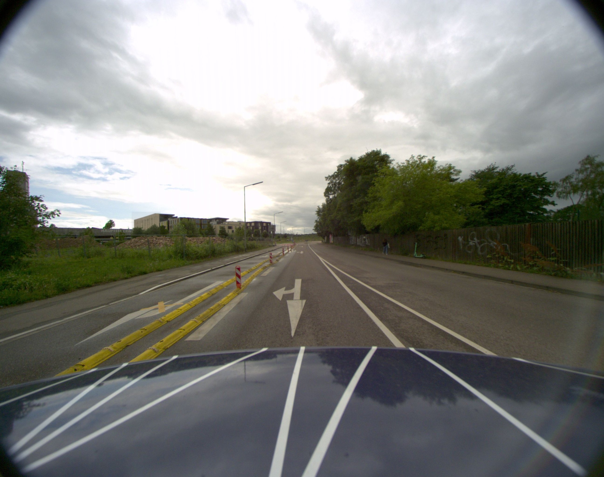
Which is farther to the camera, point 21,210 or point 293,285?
point 21,210

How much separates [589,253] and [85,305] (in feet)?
52.1

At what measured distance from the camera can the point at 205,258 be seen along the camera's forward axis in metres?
16.9

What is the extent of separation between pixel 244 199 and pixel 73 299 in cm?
2137

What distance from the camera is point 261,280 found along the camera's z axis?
883cm

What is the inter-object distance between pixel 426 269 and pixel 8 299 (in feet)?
52.1

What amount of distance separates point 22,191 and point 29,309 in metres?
10.0

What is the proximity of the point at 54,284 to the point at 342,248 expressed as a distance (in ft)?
98.9

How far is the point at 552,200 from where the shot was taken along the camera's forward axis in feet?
150

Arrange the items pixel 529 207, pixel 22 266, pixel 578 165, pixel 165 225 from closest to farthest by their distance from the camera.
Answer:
pixel 22 266, pixel 529 207, pixel 578 165, pixel 165 225

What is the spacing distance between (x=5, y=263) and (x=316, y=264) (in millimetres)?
15423

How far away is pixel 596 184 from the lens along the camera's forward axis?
152ft

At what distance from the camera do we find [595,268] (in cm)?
683

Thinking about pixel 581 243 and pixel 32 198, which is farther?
pixel 32 198

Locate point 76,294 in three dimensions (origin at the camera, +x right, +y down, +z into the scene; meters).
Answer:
(-7.31, 1.72, 6.83)

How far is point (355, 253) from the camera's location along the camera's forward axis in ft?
78.9

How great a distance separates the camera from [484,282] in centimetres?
841

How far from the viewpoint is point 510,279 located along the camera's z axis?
8114mm

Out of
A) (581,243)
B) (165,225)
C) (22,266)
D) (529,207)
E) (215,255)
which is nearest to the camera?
(581,243)

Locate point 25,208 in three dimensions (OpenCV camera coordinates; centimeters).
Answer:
(-1376, -159, 1051)

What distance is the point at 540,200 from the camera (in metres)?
43.7

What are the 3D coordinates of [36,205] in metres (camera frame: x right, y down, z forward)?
(-14.04, -1.88, 11.19)

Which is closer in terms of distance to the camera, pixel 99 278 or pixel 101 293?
pixel 101 293
